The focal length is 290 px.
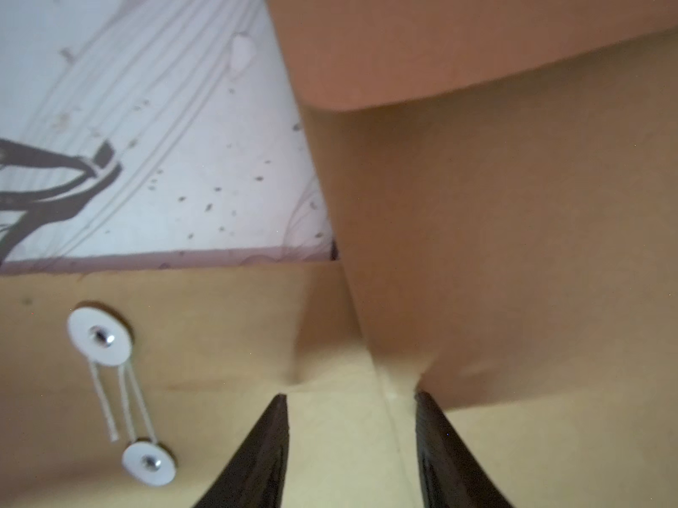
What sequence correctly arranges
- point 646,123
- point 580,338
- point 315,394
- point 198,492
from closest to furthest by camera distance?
point 646,123, point 580,338, point 315,394, point 198,492

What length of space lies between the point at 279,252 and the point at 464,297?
61mm

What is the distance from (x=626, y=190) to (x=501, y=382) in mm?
66

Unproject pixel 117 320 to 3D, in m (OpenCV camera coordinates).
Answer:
(-0.081, 0.023, 0.110)

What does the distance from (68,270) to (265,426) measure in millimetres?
90

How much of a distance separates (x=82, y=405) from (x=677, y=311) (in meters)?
0.221

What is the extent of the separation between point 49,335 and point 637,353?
0.211 meters

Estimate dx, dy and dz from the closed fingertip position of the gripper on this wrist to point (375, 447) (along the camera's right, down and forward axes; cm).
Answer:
(1.0, 2.2, 1.8)

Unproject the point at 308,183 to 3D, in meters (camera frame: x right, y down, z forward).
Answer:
(-0.009, -0.020, 0.086)

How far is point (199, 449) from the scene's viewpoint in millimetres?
128

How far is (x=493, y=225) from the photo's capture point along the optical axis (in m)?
0.082

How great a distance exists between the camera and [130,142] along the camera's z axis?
90 millimetres

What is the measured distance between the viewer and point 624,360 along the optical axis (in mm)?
89

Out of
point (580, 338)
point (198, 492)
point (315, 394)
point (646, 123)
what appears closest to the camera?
point (646, 123)

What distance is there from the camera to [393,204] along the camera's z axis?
3.31 inches

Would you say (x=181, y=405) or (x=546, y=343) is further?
(x=181, y=405)

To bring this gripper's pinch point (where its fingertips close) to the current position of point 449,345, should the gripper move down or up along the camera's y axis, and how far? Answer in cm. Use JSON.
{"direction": "up", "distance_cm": 2.0}

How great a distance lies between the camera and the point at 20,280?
11.1 cm

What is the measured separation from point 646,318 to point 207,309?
14.2 centimetres

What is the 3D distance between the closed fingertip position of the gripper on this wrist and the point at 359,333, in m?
0.024

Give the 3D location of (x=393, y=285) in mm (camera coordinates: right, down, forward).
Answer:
(18, 9, 92)

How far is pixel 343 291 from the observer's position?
9.4 centimetres

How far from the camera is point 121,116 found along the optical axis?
0.289ft

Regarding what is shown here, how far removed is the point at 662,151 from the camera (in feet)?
0.228

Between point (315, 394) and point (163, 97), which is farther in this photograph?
point (315, 394)

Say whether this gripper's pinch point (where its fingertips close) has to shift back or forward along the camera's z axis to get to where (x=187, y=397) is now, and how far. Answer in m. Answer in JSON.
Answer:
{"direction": "forward", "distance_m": 0.023}
